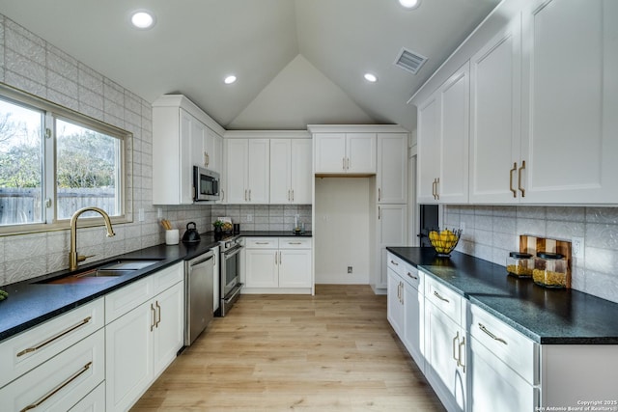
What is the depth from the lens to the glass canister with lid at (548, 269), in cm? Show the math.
Edges: (532, 269), (567, 269)
Real size across the line of sight ≈ 19.7 cm
Size in pixels = 567 − 532 = 35 px
Focal length ≈ 280 px
Depth = focal length × real size / size in pixels = 280 × 19.7 / 35 = 157.6 cm
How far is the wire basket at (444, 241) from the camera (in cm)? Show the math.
Edges: (428, 236), (460, 236)
Real size across the line of sight ≈ 28.3 cm
Size in pixels = 460 − 428 = 32 px
Depth = focal length × real size / size in pixels = 280 × 28.3 / 32 = 247.6 cm
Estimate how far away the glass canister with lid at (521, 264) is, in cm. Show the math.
Edges: (506, 264), (533, 264)
Real size across the line of sight ≈ 17.1 cm
Size in pixels = 533 − 506 = 27 px
Depth = focal length × real size / size in pixels = 280 × 17.1 / 27 = 177.3 cm
